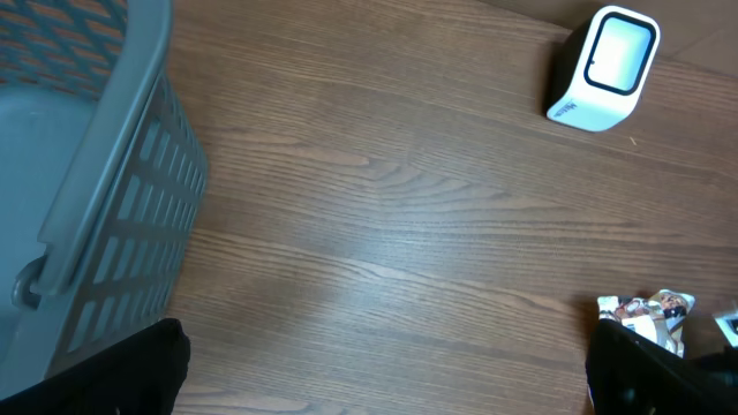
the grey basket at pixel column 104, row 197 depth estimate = 16.4 centimetres
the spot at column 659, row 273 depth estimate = 49.2 centimetres
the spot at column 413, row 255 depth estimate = 44.8 centimetres
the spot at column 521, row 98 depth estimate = 49.8 centimetres
